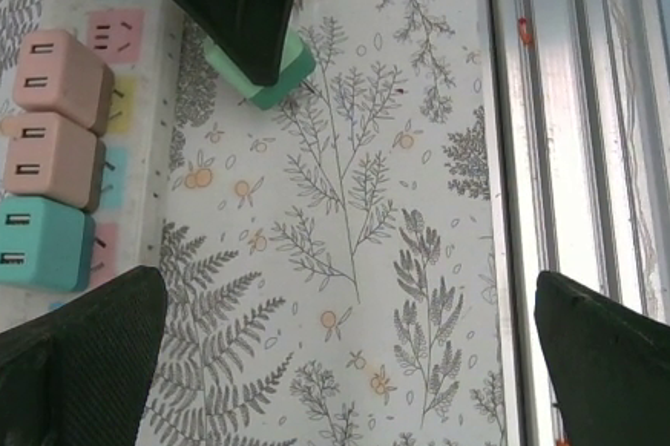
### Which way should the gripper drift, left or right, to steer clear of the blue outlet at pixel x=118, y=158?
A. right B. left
A. right

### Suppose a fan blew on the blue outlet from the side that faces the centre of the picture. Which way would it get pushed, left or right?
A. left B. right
A. left

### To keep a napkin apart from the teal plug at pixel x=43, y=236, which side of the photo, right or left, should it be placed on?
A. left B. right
B. right

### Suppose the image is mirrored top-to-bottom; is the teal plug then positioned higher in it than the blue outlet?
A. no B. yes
B. yes

